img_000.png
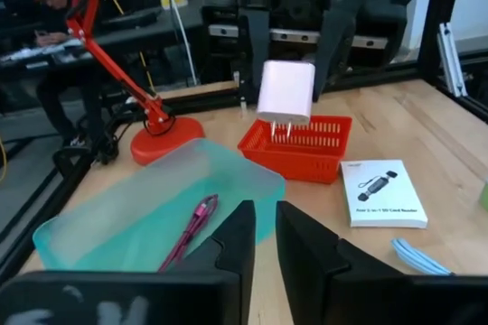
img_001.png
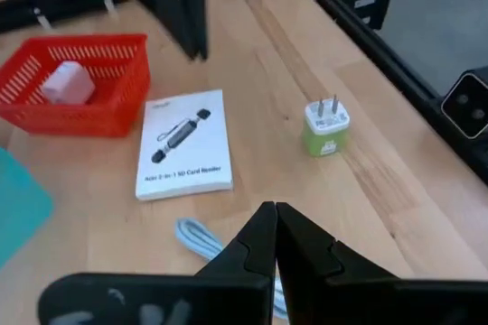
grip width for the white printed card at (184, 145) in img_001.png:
8 cm
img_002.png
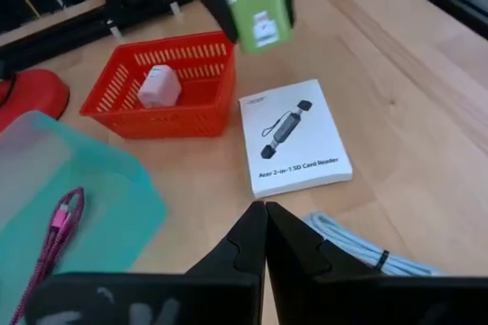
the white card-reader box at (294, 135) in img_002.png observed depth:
27 cm
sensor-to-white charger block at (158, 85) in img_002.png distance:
32 cm
